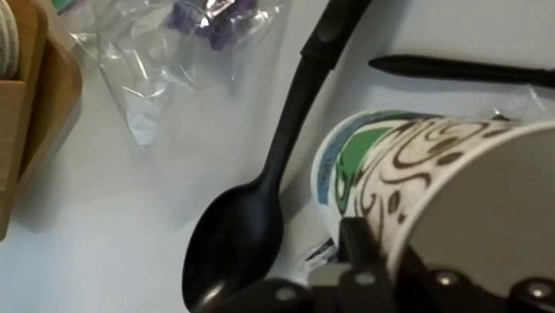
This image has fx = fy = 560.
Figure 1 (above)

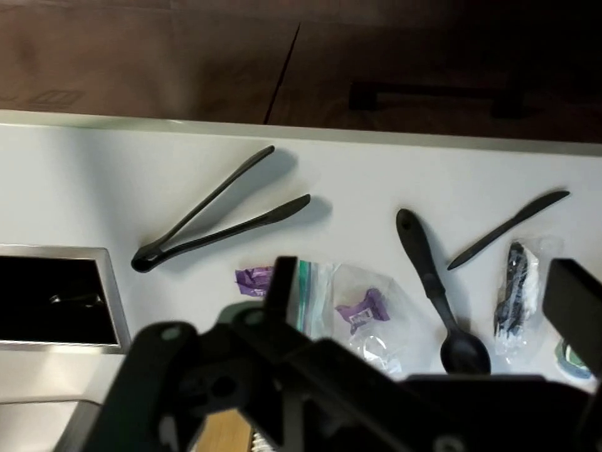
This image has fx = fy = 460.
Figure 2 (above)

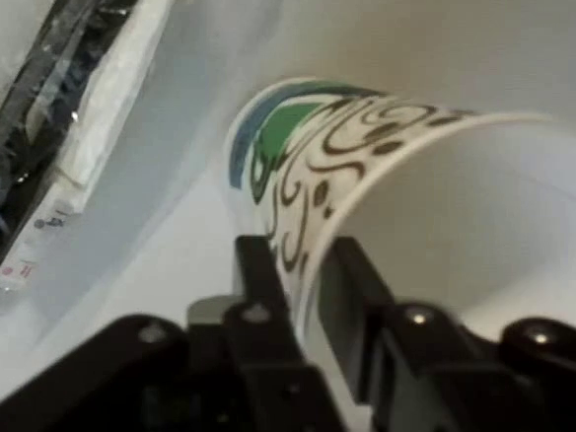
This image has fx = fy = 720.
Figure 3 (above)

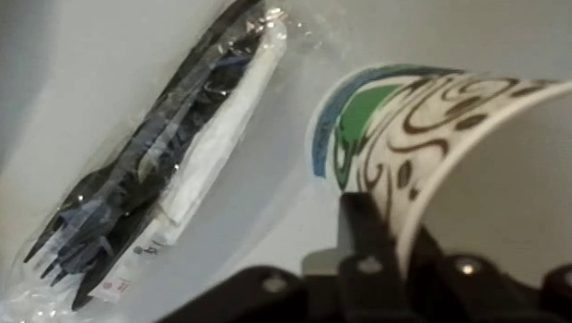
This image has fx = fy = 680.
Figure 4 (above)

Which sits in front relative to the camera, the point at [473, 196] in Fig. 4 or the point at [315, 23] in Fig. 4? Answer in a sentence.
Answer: Looking at the point at [473, 196] in Fig. 4 and the point at [315, 23] in Fig. 4, what sits nearer the lens is the point at [473, 196] in Fig. 4.
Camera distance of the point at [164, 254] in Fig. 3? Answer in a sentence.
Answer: The estimated depth of the point at [164, 254] in Fig. 3 from the camera is 274 millimetres.
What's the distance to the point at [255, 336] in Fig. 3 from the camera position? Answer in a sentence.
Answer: The z-distance from the camera to the point at [255, 336] in Fig. 3 is 122 millimetres.
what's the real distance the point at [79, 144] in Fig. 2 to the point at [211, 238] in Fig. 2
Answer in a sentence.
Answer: The real-world distance between the point at [79, 144] in Fig. 2 and the point at [211, 238] in Fig. 2 is approximately 166 millimetres.
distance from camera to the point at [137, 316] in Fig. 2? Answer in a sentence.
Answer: The estimated depth of the point at [137, 316] in Fig. 2 from the camera is 635 millimetres.
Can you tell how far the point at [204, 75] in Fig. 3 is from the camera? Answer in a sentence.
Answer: The range from the camera to the point at [204, 75] in Fig. 3 is 254 millimetres.
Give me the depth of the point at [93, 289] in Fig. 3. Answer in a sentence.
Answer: From the lens, the point at [93, 289] in Fig. 3 is about 271 millimetres away.
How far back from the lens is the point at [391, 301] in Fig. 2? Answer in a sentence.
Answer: As far as I can tell, the point at [391, 301] in Fig. 2 is 594 millimetres from the camera.
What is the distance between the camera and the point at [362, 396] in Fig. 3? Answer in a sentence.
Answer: The point at [362, 396] in Fig. 3 lies at roughly 149 millimetres from the camera.
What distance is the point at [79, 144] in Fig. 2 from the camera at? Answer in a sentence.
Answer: The camera is separated from the point at [79, 144] in Fig. 2 by 498 millimetres.
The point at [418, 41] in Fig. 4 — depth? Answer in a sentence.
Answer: The point at [418, 41] in Fig. 4 lies at roughly 287 millimetres from the camera.
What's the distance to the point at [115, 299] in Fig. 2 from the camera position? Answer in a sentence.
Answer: The distance between the lens and the point at [115, 299] in Fig. 2 is 615 millimetres.
